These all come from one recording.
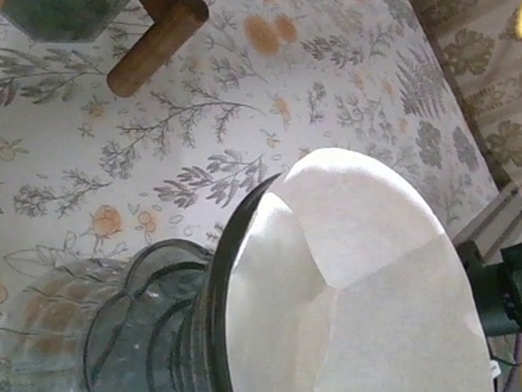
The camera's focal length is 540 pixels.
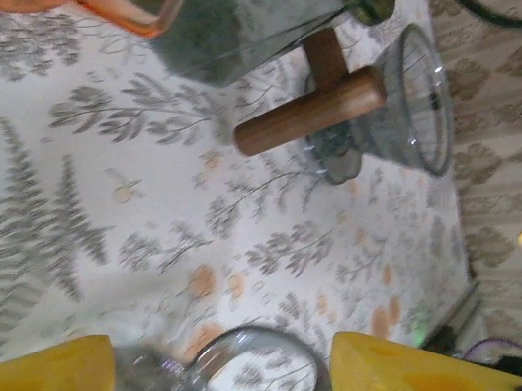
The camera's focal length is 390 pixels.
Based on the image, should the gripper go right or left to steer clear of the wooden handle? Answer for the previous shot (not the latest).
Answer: right
